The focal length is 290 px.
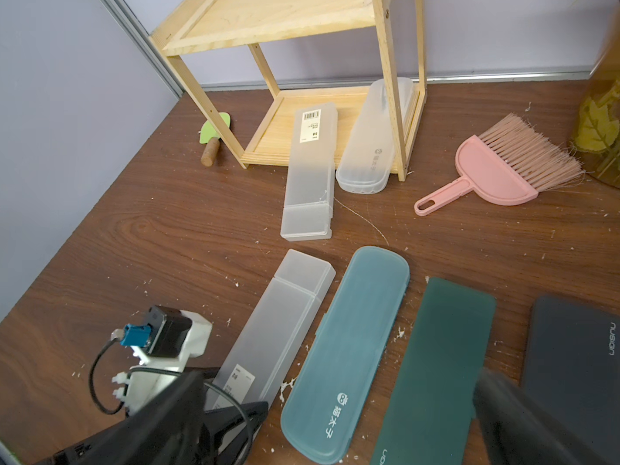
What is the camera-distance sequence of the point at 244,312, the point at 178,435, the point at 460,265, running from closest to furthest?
the point at 178,435
the point at 460,265
the point at 244,312

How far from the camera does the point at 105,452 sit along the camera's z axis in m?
0.068

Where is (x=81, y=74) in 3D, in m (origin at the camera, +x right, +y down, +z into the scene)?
(-0.501, -0.325, 0.670)

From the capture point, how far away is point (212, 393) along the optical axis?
350 mm

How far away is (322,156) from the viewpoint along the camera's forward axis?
46.4cm

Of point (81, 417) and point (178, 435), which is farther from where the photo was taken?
point (81, 417)

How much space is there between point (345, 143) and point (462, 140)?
180mm

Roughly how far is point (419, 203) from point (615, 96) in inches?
8.72

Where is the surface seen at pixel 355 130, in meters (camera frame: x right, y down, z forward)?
(0.074, -0.151, 0.458)

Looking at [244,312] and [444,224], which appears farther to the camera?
[244,312]

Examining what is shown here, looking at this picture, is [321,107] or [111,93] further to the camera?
[111,93]

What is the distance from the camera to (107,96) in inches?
28.30

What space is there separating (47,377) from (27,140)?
42.7 cm

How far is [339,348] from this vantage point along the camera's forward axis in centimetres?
33.2

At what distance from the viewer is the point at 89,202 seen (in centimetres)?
71.8

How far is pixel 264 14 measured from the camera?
340 millimetres

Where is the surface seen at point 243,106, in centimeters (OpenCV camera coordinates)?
(-15.6, -28.6, 71.1)

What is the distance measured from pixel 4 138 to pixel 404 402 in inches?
31.38

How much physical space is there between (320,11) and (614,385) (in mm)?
416

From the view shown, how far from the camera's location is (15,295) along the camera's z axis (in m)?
0.631

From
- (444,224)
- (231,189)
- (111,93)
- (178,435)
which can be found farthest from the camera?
(111,93)

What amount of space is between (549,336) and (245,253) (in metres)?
0.390

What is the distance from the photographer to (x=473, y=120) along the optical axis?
44.5 centimetres
